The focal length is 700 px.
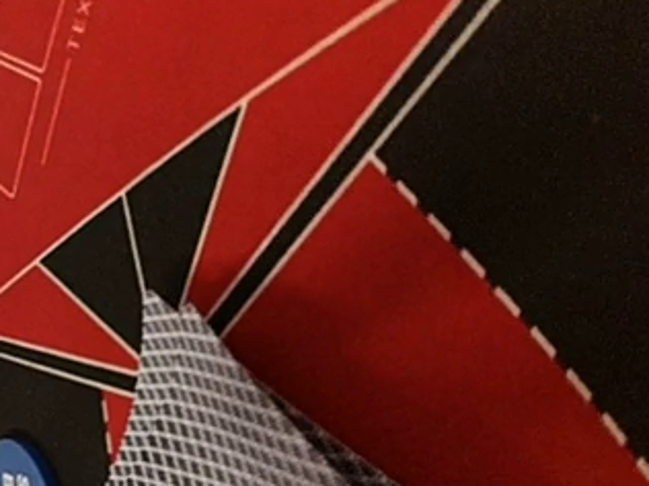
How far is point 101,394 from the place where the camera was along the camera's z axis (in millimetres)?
155

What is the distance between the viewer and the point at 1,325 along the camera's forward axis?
188 mm

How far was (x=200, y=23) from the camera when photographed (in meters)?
0.137

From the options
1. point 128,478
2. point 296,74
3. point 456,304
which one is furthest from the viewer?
point 128,478

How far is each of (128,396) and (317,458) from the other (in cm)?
6.0

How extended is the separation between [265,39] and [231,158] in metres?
0.023

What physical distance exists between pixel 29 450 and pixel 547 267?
5.71 inches

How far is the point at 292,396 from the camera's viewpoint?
0.118 meters

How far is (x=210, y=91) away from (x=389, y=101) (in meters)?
0.042

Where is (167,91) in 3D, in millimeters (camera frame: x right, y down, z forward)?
(-32, -32, 142)

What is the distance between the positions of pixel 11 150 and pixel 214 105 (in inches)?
3.40

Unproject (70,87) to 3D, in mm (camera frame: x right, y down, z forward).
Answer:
(-63, -41, 166)

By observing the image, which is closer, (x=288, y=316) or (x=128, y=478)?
(x=288, y=316)

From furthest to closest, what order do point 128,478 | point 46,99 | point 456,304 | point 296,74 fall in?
point 46,99 > point 128,478 > point 296,74 > point 456,304

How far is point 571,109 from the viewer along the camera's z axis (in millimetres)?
90

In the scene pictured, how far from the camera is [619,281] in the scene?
0.281 feet

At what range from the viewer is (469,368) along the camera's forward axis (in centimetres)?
9.8

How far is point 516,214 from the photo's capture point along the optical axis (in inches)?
3.74

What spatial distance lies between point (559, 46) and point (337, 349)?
2.29 inches

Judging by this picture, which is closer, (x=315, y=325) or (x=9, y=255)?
(x=315, y=325)

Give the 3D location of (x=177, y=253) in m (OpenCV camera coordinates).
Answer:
(-0.029, 0.002, 0.139)

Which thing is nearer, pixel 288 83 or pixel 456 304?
pixel 456 304

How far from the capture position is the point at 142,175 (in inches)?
5.77
